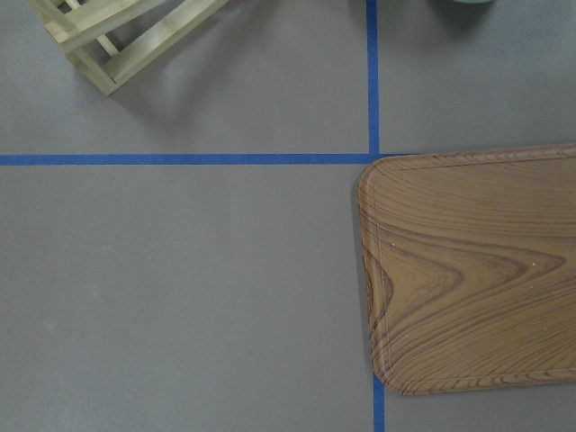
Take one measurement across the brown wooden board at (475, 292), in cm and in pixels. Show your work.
True span ≈ 21.4 cm
Opposite edges: (466, 153), (482, 388)
Apparent span = √((482 − 466)² + (388 − 153)²) = 236 px
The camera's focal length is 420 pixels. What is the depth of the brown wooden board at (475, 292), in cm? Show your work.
Distance = focal length × true span ÷ apparent span = 420 × 21.4 ÷ 236 = 38.1 cm
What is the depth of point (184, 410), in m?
0.38
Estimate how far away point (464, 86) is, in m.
0.41
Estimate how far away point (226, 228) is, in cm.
39.6
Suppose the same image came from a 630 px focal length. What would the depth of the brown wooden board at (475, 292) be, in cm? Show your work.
Distance = focal length × true span ÷ apparent span = 630 × 21.4 ÷ 236 = 57.1 cm
